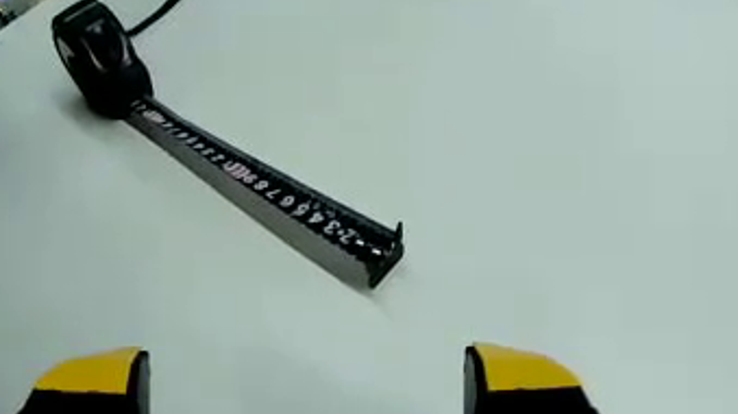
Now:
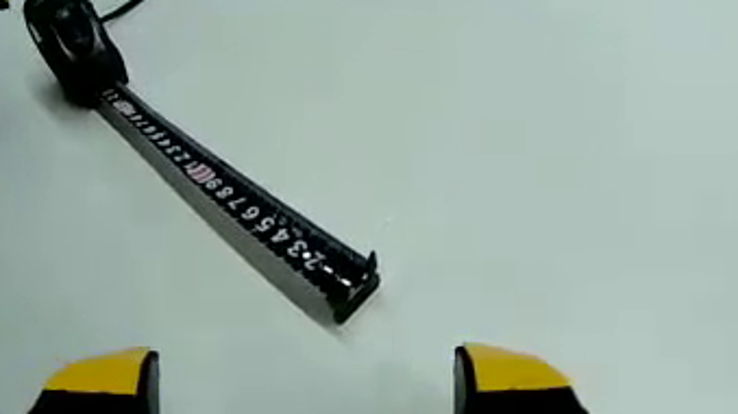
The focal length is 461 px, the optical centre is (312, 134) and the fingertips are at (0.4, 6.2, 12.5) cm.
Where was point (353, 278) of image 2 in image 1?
[387, 251]
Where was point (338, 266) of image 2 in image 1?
[370, 241]
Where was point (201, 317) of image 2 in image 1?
[232, 313]
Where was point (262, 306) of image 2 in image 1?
[296, 297]
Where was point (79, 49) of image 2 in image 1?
[109, 62]
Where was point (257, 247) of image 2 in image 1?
[305, 239]
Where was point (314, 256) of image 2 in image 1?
[352, 237]
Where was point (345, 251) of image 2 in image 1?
[374, 226]
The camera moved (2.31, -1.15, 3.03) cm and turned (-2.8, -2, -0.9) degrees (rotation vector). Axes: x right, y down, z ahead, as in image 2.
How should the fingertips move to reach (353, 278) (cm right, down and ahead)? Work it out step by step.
In image 1: (387, 251)
Lens distortion: small
With the camera's turn undone = (387, 251) rotated by (2.8, 2, 0.9) degrees = (401, 229)
Shift in y = 229 - 278 = -49 px
Pixels from centre = 229 - 134 = 95 px
Depth = (focal length * move down - pixels from centre * move ahead) / shift = (461 * (-1.15) - 95 * 3.03) / (-49) = (-530.15 - 287.85) / (-49) = -818 / (-49) = 16.7 cm
Right of the camera: about 1.5 cm
Down from the camera: about 5.4 cm
Offset = (right, down, depth) - fingertips = (1.5, 5.4, 16.7) - (0.4, 6.2, 12.5) = (1.1, -0.8, 4.2) cm
Between the fingers? no
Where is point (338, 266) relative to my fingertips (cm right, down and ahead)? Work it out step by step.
In image 1: (370, 241)
Lens distortion: small
With the camera's turn undone = (370, 241) rotated by (2.8, 2, 0.9) degrees = (384, 219)
Shift in y = 219 - 266 = -47 px
Pixels from centre = 219 - 134 = 85 px
Depth = (focal length * move down - pixels from centre * move ahead) / shift = (461 * (-1.15) - 85 * 3.03) / (-47) = (-530.15 - 257.55) / (-47) = -787.7 / (-47) = 16.8 cm
Right of the camera: about 1.0 cm
Down from the camera: about 5.0 cm
Offset = (right, down, depth) - fingertips = (1.0, 5.0, 16.8) - (0.4, 6.2, 12.5) = (0.6, -1.2, 4.3) cm
Between the fingers? no
